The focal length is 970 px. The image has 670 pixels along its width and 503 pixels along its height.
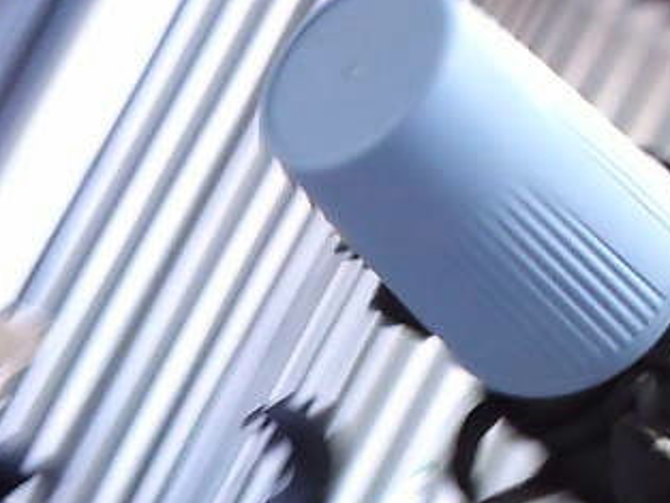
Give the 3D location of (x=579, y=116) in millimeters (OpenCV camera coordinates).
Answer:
(96, -54, 391)

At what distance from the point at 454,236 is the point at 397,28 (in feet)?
0.273

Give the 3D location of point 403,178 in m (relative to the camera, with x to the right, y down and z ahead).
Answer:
(0.026, -0.028, 0.369)

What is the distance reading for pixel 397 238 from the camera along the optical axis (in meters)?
0.385

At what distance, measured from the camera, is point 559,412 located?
493 millimetres

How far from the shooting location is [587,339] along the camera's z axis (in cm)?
40.1

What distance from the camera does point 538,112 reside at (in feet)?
1.242

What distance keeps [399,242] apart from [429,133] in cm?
4.8

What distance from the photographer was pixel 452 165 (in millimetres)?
367

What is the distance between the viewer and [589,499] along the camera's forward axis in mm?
513

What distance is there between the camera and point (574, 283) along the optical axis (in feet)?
1.282

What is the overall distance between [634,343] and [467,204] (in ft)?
0.320

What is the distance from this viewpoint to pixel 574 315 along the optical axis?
39.5cm

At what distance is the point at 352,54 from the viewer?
384 millimetres

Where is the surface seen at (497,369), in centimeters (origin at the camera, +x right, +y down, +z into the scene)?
(7.0, 5.1, 42.0)
